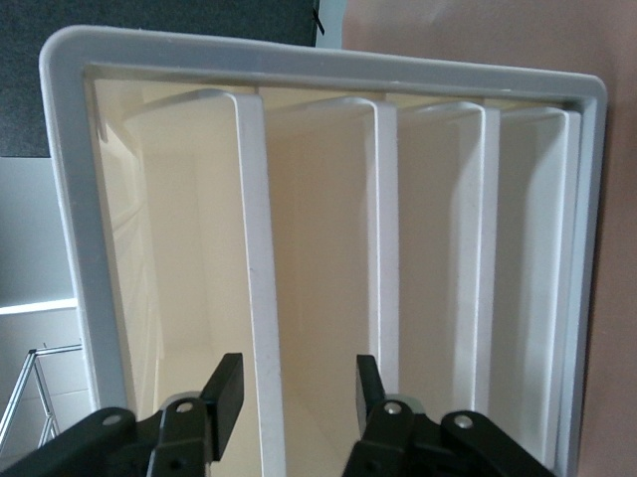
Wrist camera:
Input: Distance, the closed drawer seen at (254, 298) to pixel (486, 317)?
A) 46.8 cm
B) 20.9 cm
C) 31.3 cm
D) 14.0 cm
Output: D
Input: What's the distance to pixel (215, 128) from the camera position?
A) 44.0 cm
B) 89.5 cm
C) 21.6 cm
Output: C
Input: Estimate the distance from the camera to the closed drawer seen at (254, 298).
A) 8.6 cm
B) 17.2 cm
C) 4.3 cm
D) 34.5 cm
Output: B
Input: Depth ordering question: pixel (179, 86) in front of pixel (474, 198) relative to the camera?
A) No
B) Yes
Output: B
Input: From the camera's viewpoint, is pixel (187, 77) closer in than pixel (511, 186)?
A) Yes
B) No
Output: A
